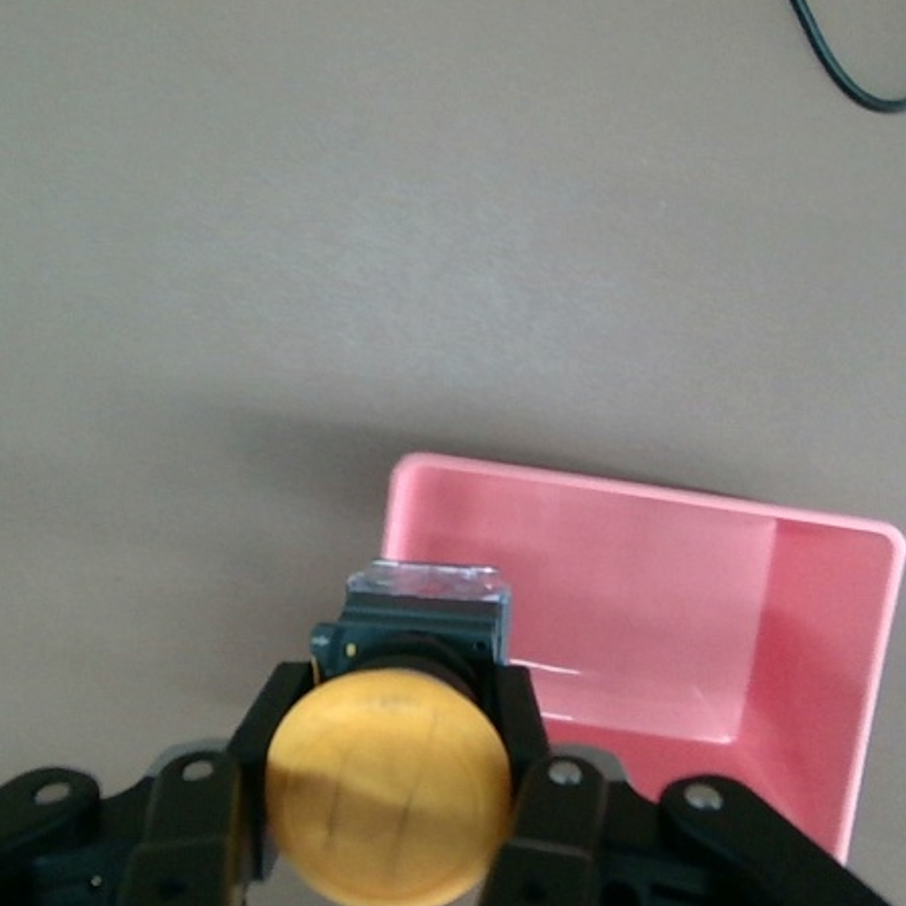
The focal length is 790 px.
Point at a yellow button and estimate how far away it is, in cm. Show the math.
Position in the image: (387, 783)
Edges: (267, 789), (508, 789)
Apparent size = 508 - 267 = 241 px
Physical size ~ 3.7 cm
Distance from the camera = focal length * physical size / apparent size = 790 * 3.7 / 241 = 12.1 cm
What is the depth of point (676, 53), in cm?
27.8
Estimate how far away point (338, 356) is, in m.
0.288
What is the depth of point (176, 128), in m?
0.282
